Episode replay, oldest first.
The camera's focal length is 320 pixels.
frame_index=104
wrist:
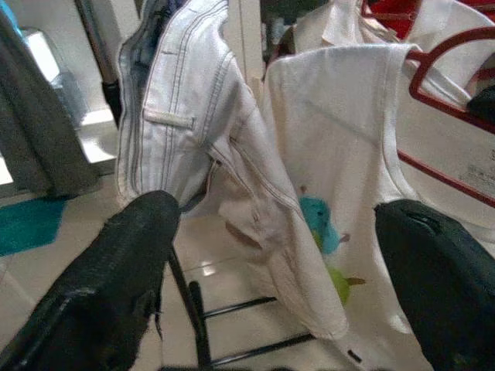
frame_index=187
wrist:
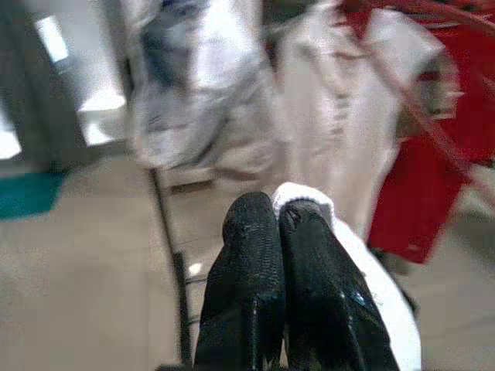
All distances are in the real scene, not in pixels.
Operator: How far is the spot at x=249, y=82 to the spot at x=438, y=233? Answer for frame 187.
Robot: The straight-line distance between the spot at x=249, y=82 and the spot at x=438, y=233 is 658 millimeters.
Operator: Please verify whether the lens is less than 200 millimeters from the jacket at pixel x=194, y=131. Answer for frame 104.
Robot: no
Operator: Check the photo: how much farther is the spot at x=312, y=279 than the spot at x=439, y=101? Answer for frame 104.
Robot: Seen from the camera, the spot at x=312, y=279 lies further off than the spot at x=439, y=101 by about 163 millimeters.
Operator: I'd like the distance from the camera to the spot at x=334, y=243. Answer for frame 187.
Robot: The spot at x=334, y=243 lies at roughly 71 millimeters from the camera.
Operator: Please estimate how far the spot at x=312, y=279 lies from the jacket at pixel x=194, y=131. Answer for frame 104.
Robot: The direct distance between the spot at x=312, y=279 and the jacket at pixel x=194, y=131 works out to 242 millimeters.
